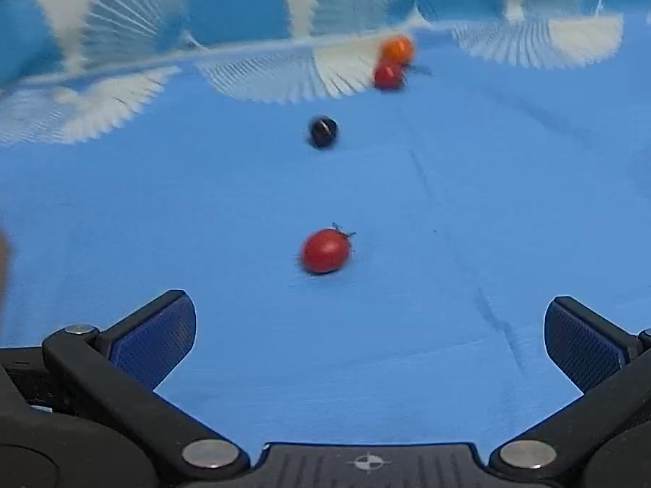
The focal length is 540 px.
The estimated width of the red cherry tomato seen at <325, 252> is 34 mm.
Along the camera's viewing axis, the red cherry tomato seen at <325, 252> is 373 mm out.
